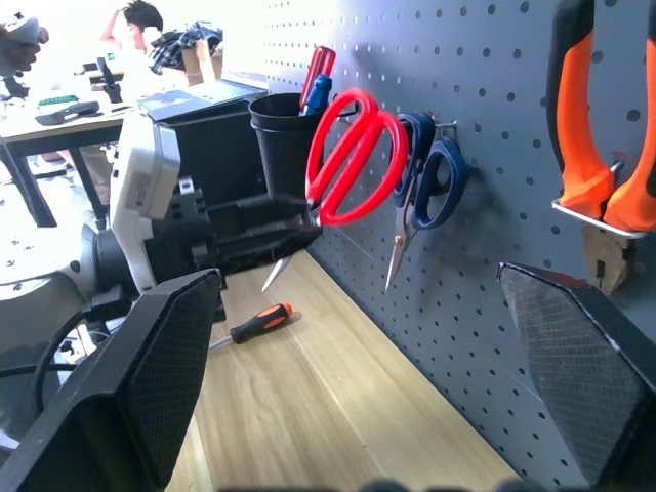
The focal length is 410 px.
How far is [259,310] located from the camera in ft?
1.849

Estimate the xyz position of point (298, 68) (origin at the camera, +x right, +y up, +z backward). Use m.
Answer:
(-0.034, 0.240, -0.541)

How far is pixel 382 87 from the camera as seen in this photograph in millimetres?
362

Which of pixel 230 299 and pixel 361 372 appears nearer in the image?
pixel 361 372

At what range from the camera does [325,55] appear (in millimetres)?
405

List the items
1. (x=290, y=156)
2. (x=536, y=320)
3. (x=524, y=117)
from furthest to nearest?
(x=290, y=156) → (x=524, y=117) → (x=536, y=320)

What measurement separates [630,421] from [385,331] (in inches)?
17.84

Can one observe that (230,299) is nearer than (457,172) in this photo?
No

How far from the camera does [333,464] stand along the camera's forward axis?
36.0 cm

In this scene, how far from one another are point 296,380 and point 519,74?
1.181 feet

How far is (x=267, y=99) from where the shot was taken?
45.5 centimetres

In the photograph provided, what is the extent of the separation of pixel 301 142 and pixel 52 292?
0.265 m

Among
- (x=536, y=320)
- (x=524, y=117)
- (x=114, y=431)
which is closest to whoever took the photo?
(x=114, y=431)

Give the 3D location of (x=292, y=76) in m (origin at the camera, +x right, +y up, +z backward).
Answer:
(-0.044, 0.241, -0.569)

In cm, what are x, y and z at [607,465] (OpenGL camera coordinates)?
(4.7, -3.7, -6.7)

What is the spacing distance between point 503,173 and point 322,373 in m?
0.296

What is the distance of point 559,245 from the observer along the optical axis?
0.241 meters

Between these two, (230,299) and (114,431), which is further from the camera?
(230,299)

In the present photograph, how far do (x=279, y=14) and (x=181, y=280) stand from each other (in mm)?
568

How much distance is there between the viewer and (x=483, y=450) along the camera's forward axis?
1.191 ft

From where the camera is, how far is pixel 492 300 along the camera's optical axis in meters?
0.310

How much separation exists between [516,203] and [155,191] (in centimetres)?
21.8

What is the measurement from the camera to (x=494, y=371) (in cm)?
34.0
